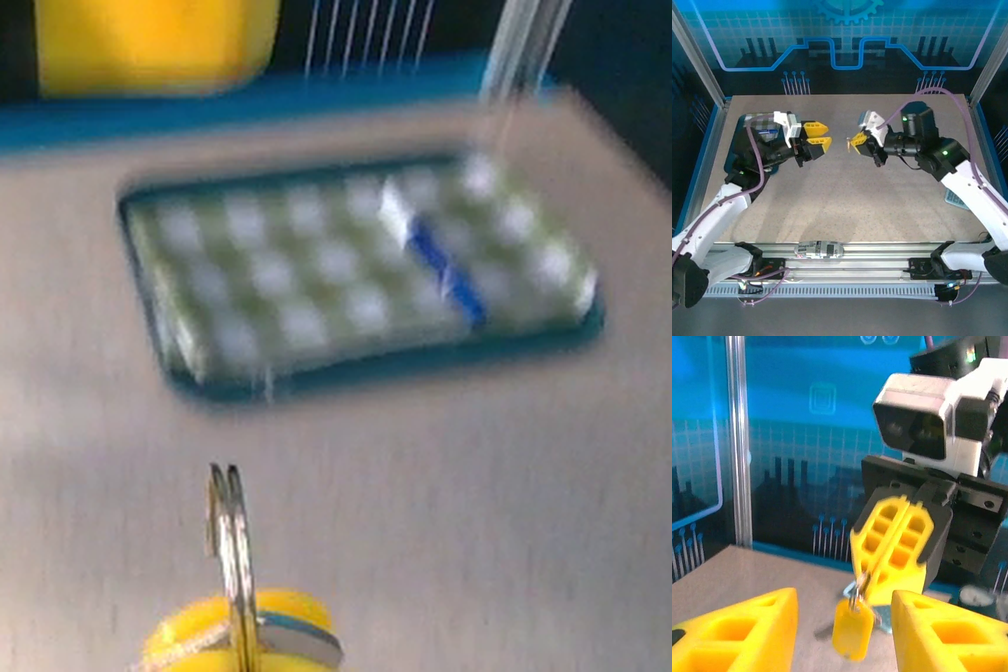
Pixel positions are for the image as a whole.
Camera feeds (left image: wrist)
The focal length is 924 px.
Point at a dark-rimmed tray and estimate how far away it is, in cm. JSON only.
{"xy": [379, 365], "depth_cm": 58.5}
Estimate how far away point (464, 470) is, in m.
0.544
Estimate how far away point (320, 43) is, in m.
0.805
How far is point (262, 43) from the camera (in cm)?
10.8
